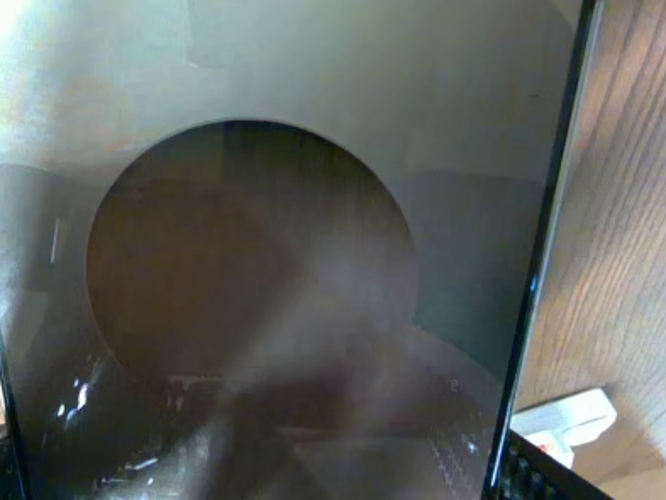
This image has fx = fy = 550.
> Need depth of pixel (565, 399) from the camera. (Unit: millimeters) A rough figure will do. Leave out the unit.
530
> How far is the phone at (265, 212) from me, looking through this camera? (Unit: millimeters) A rough figure will do. Leave out the unit.
76
> What's the length of the vector from pixel (441, 160) to the phone at (265, 212)? (Unit: millimeters) A rough figure will do. Leave out the unit.
25
> Depth reading at pixel (456, 36)? (Unit: millimeters) A rough figure will do. Leave out the unit.
72
> Tell me the distance between the camera and pixel (538, 221). (Unit: millimeters) A rough figure will do. Leave out the unit.
79
